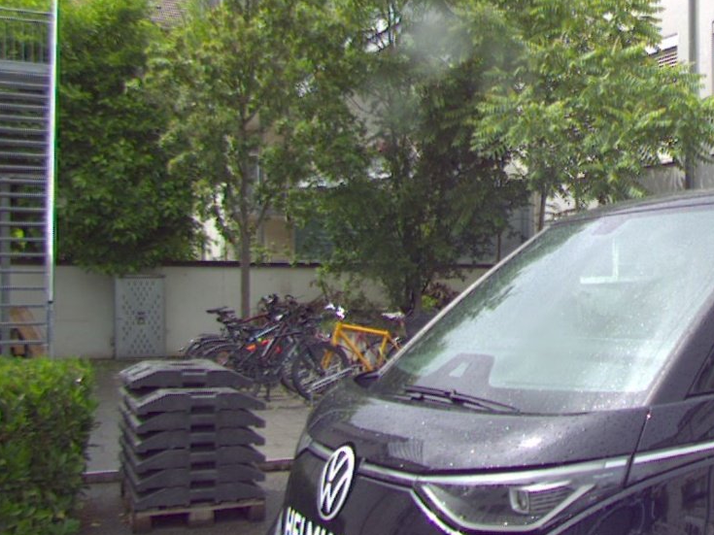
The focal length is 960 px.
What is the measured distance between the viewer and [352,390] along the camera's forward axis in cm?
364

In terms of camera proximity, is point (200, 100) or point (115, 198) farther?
point (115, 198)

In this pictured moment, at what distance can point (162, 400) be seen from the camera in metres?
6.35

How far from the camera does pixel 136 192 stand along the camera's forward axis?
59.4ft

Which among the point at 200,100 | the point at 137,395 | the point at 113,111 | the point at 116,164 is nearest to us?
the point at 137,395

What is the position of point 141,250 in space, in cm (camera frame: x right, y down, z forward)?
(-379, -29, 1883)

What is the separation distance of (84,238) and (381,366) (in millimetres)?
15394

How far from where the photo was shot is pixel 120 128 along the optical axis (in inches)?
738

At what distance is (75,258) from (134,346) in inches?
72.6

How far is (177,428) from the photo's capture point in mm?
6321

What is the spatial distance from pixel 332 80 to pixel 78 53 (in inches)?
231

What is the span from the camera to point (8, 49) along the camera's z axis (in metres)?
18.9

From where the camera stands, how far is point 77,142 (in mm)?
18619

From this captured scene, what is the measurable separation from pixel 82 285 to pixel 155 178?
2288mm

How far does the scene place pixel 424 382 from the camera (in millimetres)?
3219

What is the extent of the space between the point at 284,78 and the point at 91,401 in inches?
412

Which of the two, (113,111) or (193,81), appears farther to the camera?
(113,111)

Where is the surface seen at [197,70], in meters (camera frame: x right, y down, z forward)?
(-2.02, -2.52, 13.61)

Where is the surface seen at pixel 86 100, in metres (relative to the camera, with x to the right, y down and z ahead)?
(-5.14, -3.17, 20.70)

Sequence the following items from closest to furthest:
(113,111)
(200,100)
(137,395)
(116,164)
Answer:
(137,395)
(200,100)
(116,164)
(113,111)

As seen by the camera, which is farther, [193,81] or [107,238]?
[107,238]

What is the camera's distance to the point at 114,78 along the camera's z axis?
18862mm

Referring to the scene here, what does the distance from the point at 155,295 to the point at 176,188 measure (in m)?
1.98
